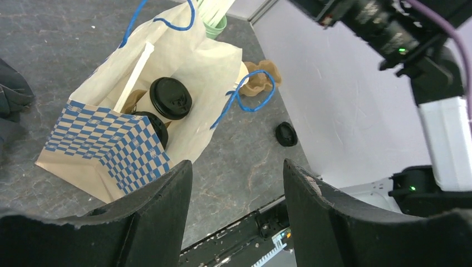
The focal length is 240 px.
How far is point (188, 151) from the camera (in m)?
0.340
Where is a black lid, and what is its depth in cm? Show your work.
Pixel: (171, 98)
Edge pixels: (154, 81), (186, 114)
Span in pixels = √((186 − 154)² + (114 − 81)²) = 46 px
Physical span ≈ 8.6 cm
Depth = focal length × physical span ÷ span in pixels = 240 × 8.6 ÷ 46 = 44.9 cm
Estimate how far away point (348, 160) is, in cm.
86.9
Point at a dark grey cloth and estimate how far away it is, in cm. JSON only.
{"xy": [16, 97], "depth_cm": 35.7}
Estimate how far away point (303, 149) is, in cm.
95.1
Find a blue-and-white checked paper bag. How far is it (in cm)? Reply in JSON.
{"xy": [103, 153], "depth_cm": 35.5}
